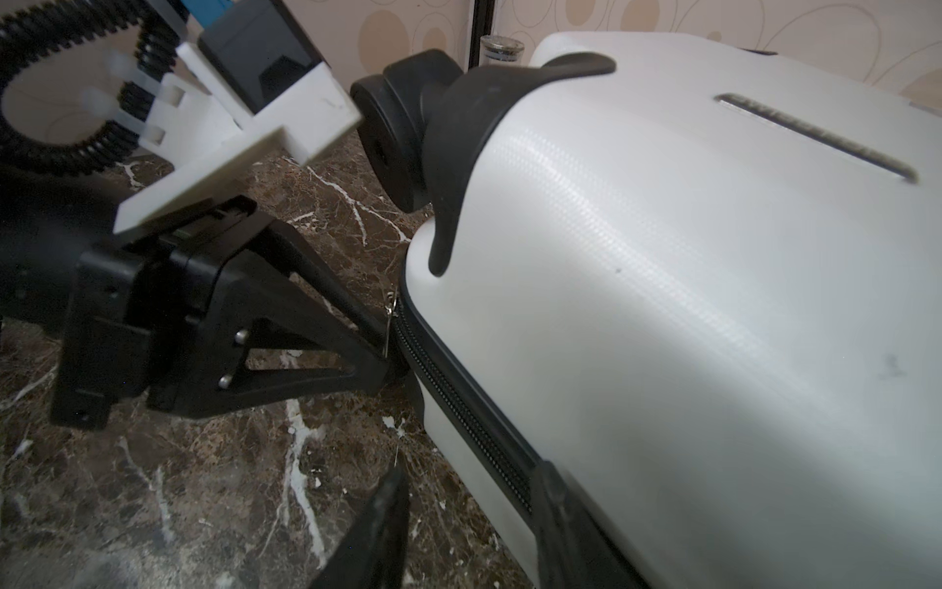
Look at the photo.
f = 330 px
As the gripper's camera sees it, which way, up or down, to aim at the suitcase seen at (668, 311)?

Up.

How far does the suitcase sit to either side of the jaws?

41mm to the right.

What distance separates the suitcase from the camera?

69mm.

